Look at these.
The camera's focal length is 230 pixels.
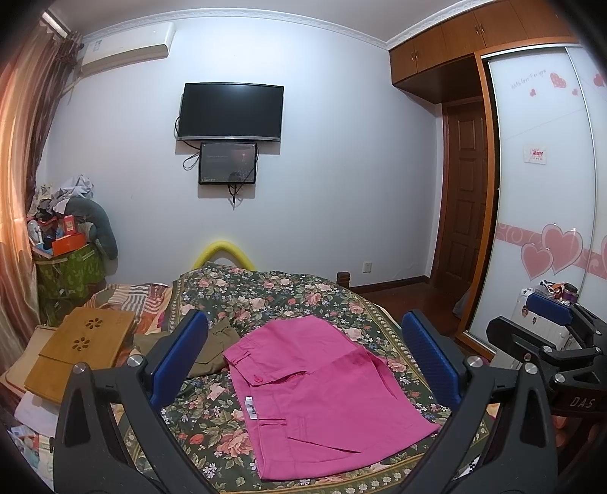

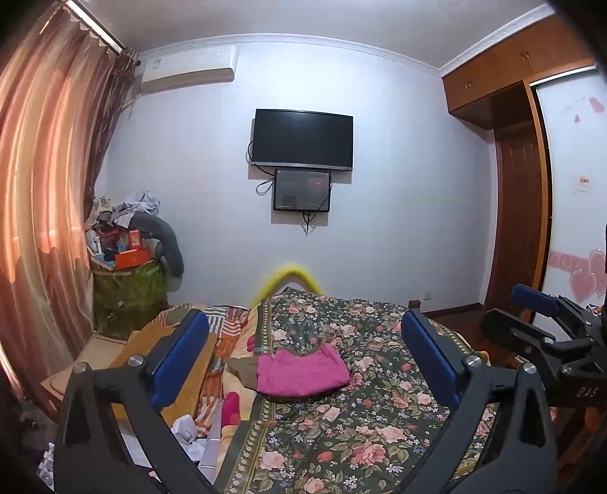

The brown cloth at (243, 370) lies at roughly 0.58 meters from the camera.
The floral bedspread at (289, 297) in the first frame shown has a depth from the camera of 0.85 meters.
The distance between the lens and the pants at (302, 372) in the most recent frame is 0.58 meters.
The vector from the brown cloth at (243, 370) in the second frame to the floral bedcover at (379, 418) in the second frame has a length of 0.39 meters.
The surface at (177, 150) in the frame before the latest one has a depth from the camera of 1.37 meters.
